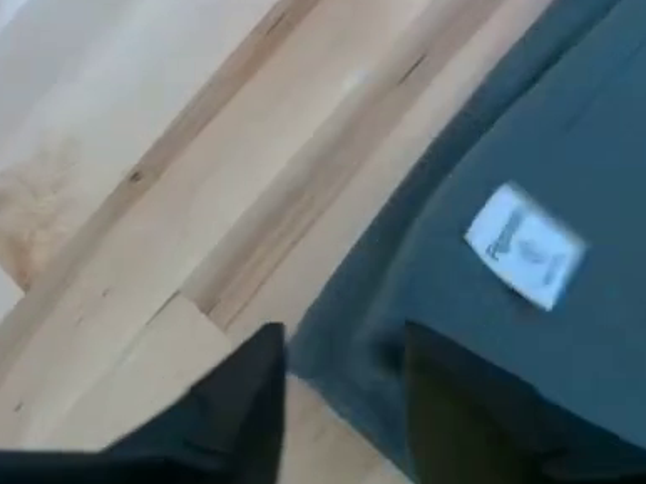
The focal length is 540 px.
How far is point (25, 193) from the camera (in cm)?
20.9
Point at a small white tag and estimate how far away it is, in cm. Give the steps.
Pixel: (526, 245)
Edges: (480, 210), (568, 280)
Span in the image = sqrt((568 - 480)^2 + (280 - 210)^2) = 112 px
Real span ≈ 3.1 cm
Distance from the camera = focal length * real span / span in the image = 540 * 3.1 / 112 = 14.9 cm
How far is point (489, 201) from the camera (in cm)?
15.8
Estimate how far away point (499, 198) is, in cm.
15.8
